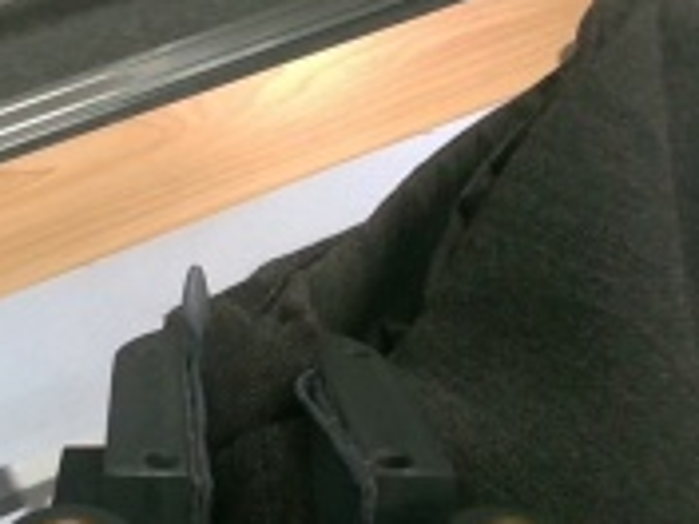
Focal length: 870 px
| the surface at (371,77) z distance from camera | 54.6 cm |
| the surface at (478,89) z distance from camera | 55.4 cm |
| the surface at (256,168) z distance from camera | 48.8 cm |
| the surface at (279,490) z distance from camera | 9.2 cm |
